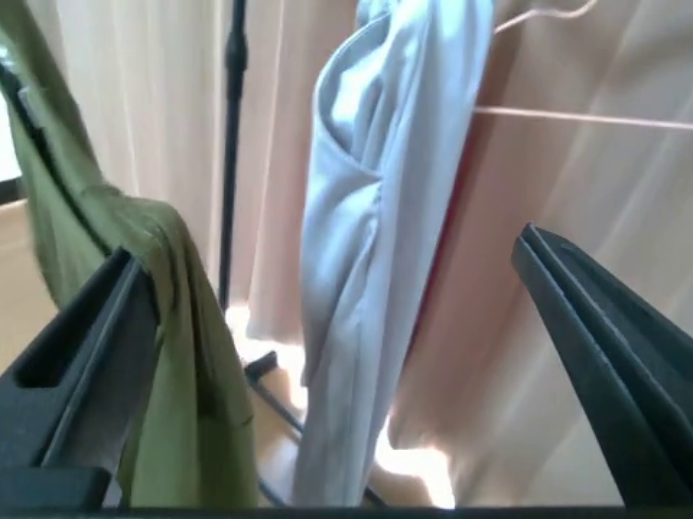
Q: How far back from the lens is point column 91, row 36?
1. 338 millimetres
2. 1496 millimetres
3. 555 millimetres
4. 911 millimetres
A: 4
Q: Estimate the distance that separates point column 559, row 446 and point column 276, row 359.
1. 584 millimetres
2. 1279 millimetres
A: 1
Q: Estimate how far from the lens point column 276, row 359 is.
1. 1052 millimetres
2. 2284 millimetres
3. 484 millimetres
A: 1
Q: Tell which is farther away: point column 594, row 23 or point column 286, row 263.
1. point column 594, row 23
2. point column 286, row 263
A: 2
Q: What is the depth separation between point column 562, row 179 and point column 559, row 446, the farther of the two?
1. 174 millimetres
2. 91 millimetres
A: 1
Q: How far is point column 150, row 92 from me, looking through this camera?
1. 1677 millimetres
2. 3102 millimetres
3. 490 millimetres
4. 907 millimetres
A: 4
